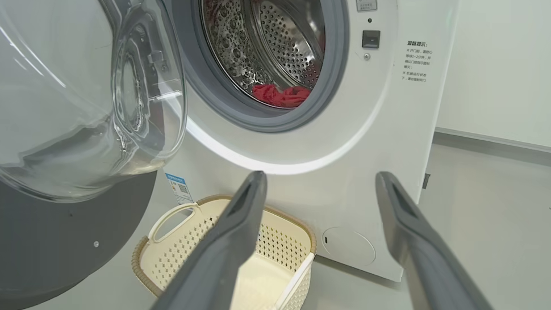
What's the extra depth of the point at column 405, row 139 beyond the point at column 41, row 285?
10.5 cm

Say which is more distant from the camera: the point at column 146, row 74 or the point at column 4, row 214.
the point at column 146, row 74

Find the distance between the point at column 514, row 159 and the camera.
81.0 cm

